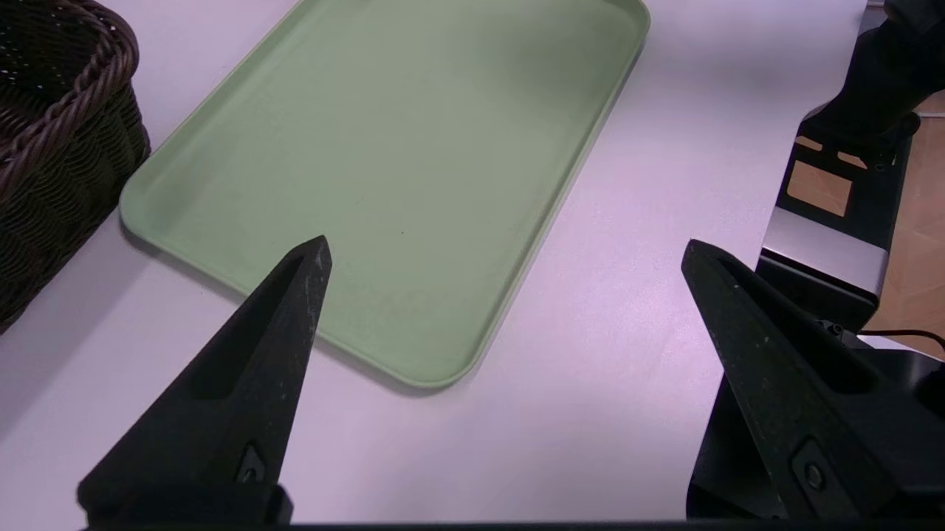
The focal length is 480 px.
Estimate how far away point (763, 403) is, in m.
0.090
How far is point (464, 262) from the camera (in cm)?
32.7
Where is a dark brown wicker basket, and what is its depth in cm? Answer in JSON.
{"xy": [74, 135], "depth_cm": 25.8}
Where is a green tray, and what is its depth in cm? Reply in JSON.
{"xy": [392, 133], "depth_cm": 36.6}
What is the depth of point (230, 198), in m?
0.340
